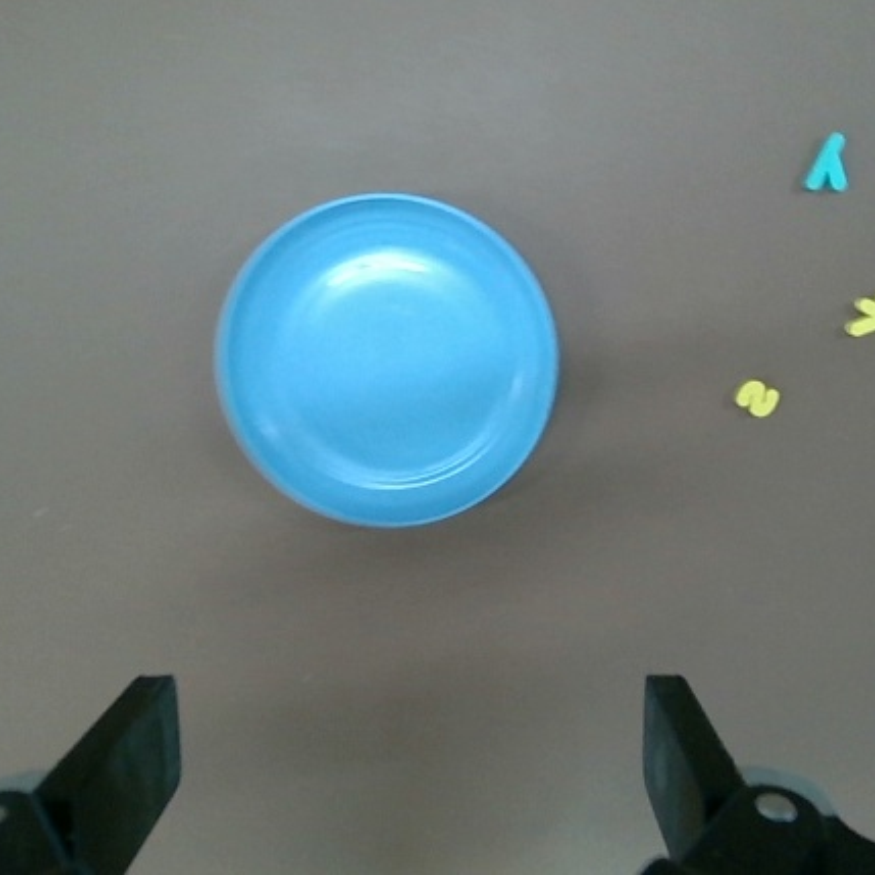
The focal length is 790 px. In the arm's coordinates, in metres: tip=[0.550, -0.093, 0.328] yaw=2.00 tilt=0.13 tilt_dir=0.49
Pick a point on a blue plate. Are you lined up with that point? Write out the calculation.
Blue plate: at (386, 335)
Where the gripper would land: (441, 378)
Gap right in the picture ≈ -0.032 m
Gap up in the picture ≈ 0.028 m
Picture right, in the arm's axes = (cos(yaw), sin(yaw)) = (cos(2.00), sin(2.00)) = (-0.416, 0.909)
Picture up, in the arm's axes = (-sin(yaw), cos(yaw)) = (-0.909, -0.416)
Move = gap right * picture right + gap up * picture up = -0.032 * (-0.416, 0.909) + 0.028 * (-0.909, -0.416) = (-0.012, -0.041) m
New position = tip + move = (0.550, -0.093) + (-0.012, -0.041) = (0.538, -0.134) m
Distance to move = sqrt((-0.012)^2 + (-0.041)^2) = 0.043 m
Lined up (within 0.02 m)? 0.043 >= 0.02, so no
